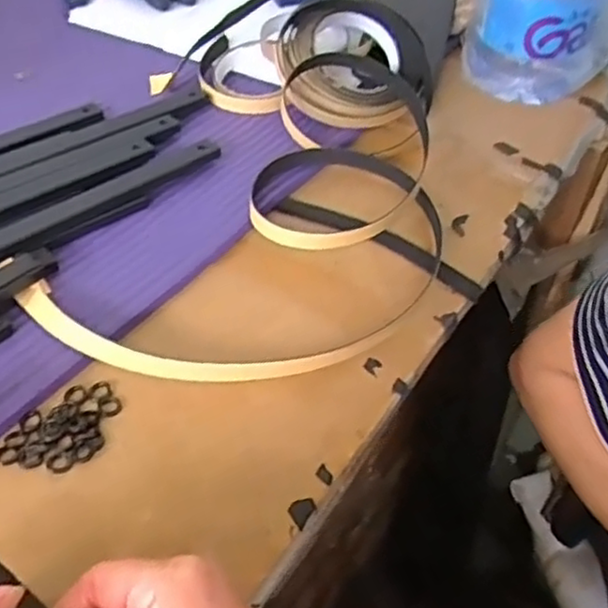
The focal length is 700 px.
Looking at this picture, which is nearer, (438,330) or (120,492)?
(120,492)

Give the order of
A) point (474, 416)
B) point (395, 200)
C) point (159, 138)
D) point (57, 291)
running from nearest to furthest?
point (57, 291)
point (395, 200)
point (159, 138)
point (474, 416)

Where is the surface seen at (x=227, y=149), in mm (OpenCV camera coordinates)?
(-62, -126, 569)

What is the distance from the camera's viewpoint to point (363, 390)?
1.395ft

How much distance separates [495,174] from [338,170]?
0.131m

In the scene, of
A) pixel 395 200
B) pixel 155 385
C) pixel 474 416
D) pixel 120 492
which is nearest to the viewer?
pixel 120 492

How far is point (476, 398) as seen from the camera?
36.30 inches

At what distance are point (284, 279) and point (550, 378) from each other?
20.3 cm

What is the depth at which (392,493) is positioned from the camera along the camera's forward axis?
0.985m

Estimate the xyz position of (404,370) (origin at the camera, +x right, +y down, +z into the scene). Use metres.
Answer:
(0.064, 0.042, 0.441)

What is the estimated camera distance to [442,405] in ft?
3.088

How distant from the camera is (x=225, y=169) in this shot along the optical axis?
55.2 centimetres

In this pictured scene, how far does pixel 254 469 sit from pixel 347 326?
116mm

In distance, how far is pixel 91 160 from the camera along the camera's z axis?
1.795 feet

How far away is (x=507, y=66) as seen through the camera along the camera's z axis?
2.105 ft

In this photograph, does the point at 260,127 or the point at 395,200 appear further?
the point at 260,127

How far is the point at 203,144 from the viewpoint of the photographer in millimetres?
565

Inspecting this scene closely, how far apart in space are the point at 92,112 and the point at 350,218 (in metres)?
0.264

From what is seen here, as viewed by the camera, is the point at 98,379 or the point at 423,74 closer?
the point at 98,379

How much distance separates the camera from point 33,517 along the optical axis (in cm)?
34.5

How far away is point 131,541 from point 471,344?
63.0 centimetres

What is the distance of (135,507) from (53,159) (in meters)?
0.318

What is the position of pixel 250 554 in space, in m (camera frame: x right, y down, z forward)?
(-0.027, 0.126, 0.353)
